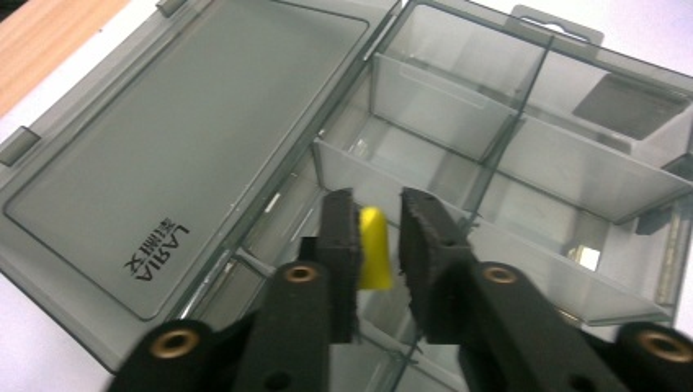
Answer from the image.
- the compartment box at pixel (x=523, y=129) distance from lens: 141 millimeters.
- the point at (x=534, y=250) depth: 120 millimeters.
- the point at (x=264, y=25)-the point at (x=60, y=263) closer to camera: The point at (x=60, y=263).
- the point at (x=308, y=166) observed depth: 170 millimeters.
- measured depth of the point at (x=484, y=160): 169 millimeters.
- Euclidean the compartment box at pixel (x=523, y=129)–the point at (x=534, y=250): 50 millimeters.
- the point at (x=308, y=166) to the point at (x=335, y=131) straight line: 26 millimeters.
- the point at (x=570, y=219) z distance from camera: 162 millimeters.
